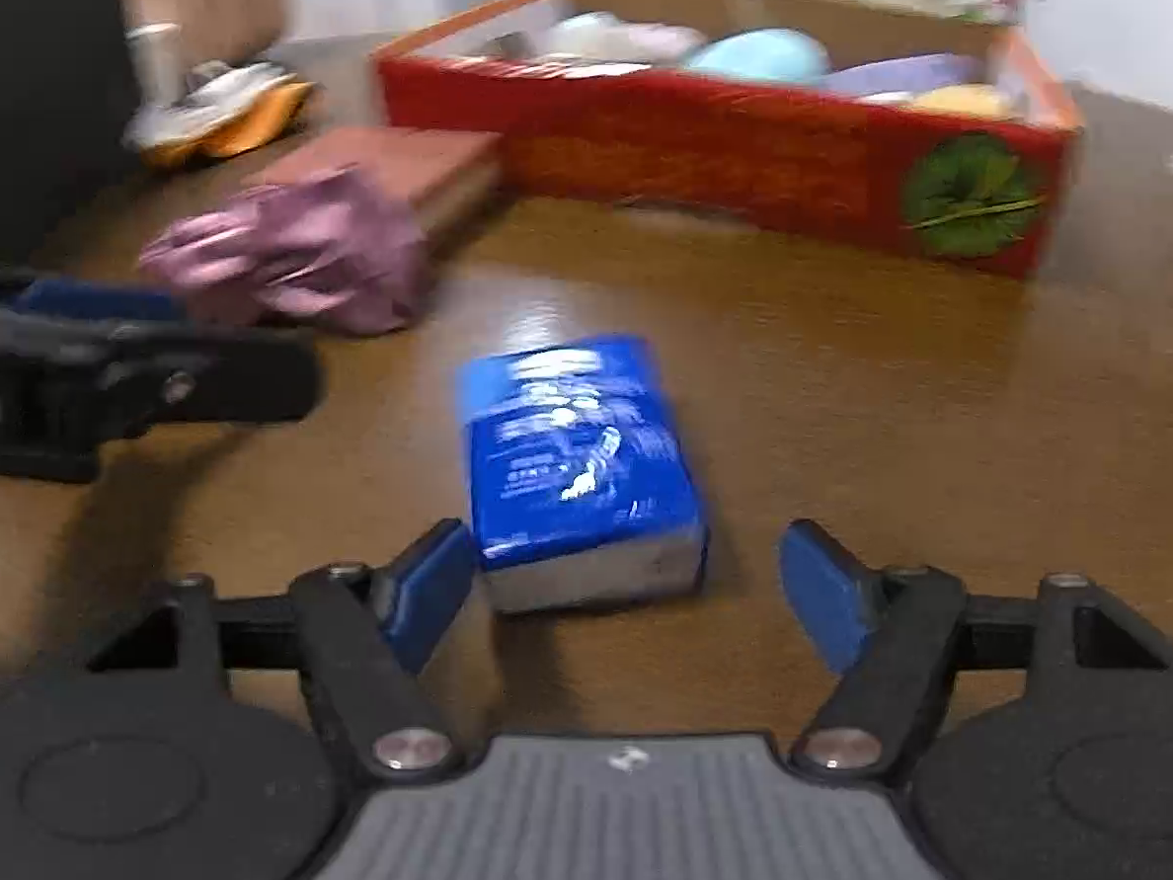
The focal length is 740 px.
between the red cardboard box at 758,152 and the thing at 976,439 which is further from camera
red cardboard box
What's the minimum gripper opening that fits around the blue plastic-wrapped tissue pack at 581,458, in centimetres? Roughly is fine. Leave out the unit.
5
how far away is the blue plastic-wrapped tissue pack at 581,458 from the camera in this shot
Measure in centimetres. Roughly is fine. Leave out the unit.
17
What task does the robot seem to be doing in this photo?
Picking up a small packet
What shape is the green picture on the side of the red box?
The green picture is roughly round.
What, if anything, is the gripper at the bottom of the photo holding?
The gripper isn't holding anything; its jaws are open.
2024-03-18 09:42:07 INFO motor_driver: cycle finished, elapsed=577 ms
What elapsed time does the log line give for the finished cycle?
The log line gives an elapsed time of 577 ms.
